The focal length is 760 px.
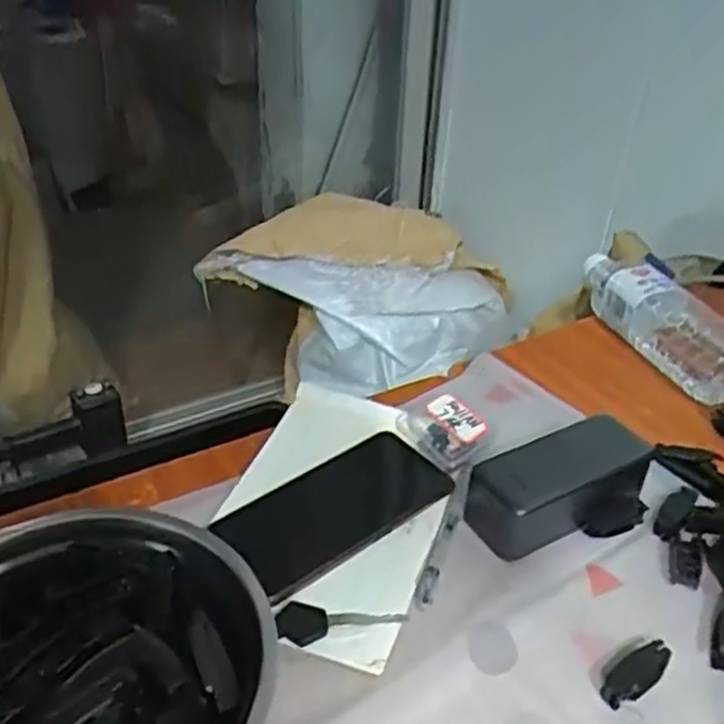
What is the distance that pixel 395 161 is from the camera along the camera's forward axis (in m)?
1.252

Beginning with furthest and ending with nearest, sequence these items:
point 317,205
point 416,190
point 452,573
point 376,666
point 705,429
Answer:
point 416,190, point 317,205, point 705,429, point 452,573, point 376,666

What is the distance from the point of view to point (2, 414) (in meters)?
1.278

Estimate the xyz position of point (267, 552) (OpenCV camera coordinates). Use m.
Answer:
(-0.086, 0.173, 0.694)

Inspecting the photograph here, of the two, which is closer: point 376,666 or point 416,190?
point 376,666

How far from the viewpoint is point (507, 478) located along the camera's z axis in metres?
0.505

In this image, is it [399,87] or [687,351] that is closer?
[687,351]

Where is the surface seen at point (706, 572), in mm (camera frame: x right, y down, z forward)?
(223, 137, 495)

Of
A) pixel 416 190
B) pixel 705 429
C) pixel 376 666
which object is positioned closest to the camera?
pixel 376 666

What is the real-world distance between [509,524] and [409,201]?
2.798ft

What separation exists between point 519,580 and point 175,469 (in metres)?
0.260

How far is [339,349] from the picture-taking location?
4.027 ft

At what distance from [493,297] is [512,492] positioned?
74.8 centimetres

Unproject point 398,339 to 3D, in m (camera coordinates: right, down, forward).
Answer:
(0.057, -0.036, 1.183)

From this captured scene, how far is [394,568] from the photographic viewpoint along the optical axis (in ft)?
1.612

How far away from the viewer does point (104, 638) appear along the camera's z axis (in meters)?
0.370

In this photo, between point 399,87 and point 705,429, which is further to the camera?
point 399,87

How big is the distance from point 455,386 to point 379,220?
588 millimetres

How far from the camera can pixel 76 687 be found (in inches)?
13.61

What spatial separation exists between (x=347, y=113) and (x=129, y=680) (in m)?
1.131

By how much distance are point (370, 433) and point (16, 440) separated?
2.651ft

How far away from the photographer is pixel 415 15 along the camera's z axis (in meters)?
1.101

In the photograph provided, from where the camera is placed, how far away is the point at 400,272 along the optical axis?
1.142m
